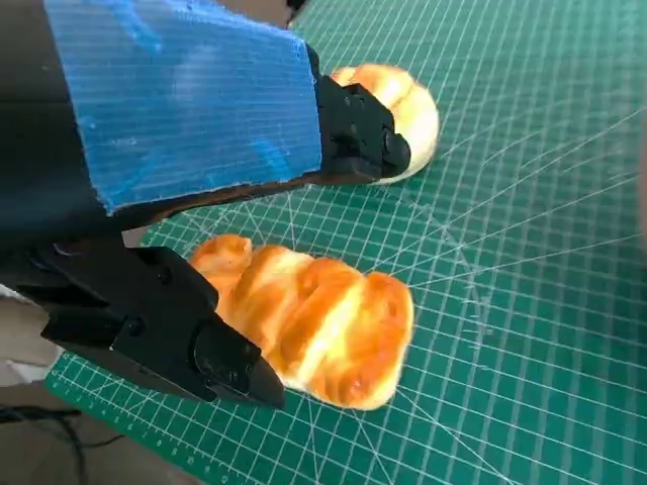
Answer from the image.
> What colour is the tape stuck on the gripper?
The tape is blue.
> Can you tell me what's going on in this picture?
A black gripper with tape on it is held over a gridded mat on which two golden-brown bread-like items are lying.
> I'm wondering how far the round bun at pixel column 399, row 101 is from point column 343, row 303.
About 121 millimetres
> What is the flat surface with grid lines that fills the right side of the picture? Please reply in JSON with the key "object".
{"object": "cutting mat"}
